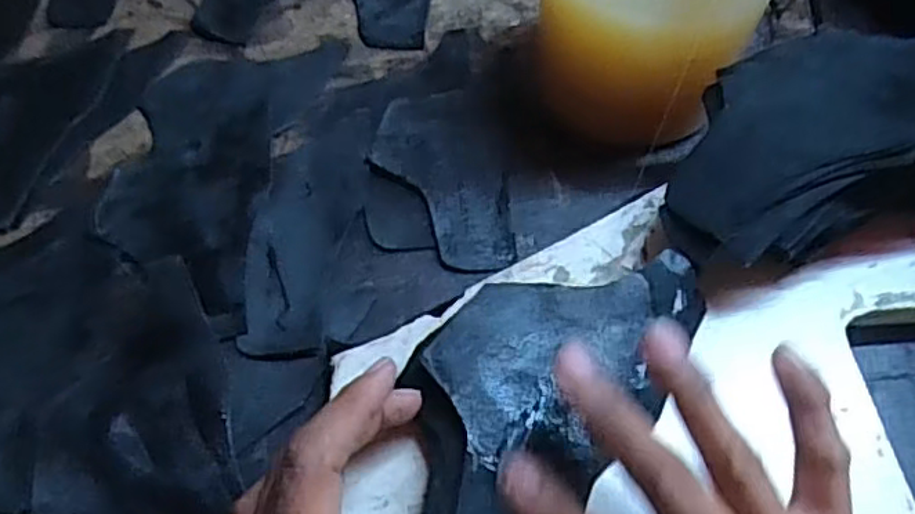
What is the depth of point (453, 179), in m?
0.399
